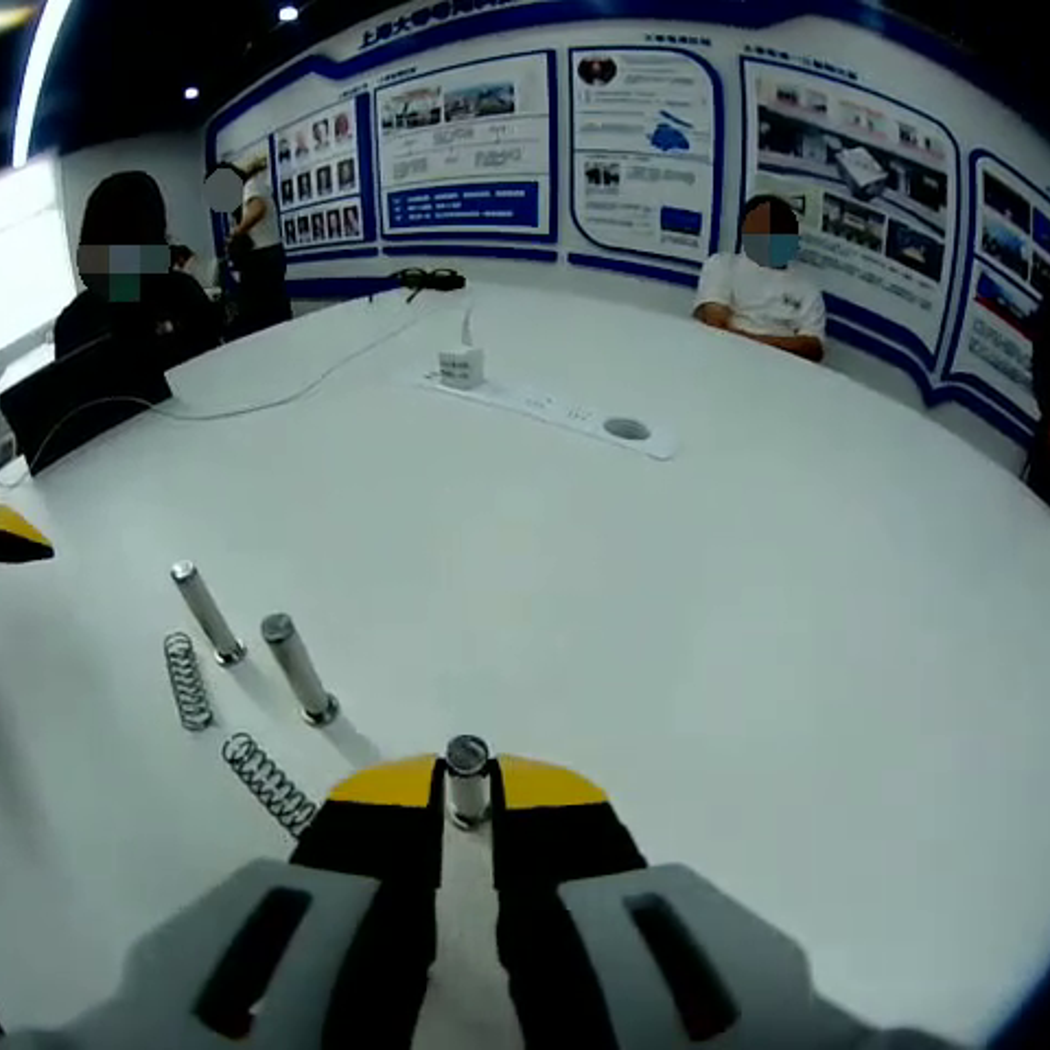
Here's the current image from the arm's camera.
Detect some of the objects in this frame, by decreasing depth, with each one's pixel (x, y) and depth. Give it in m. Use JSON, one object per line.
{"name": "wall poster", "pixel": [320, 182], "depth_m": 2.358}
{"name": "black glasses", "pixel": [414, 278], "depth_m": 0.889}
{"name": "white power adapter", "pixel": [462, 366], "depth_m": 0.411}
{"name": "metal spring", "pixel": [191, 698], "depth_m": 0.177}
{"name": "metal spring", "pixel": [257, 771], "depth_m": 0.155}

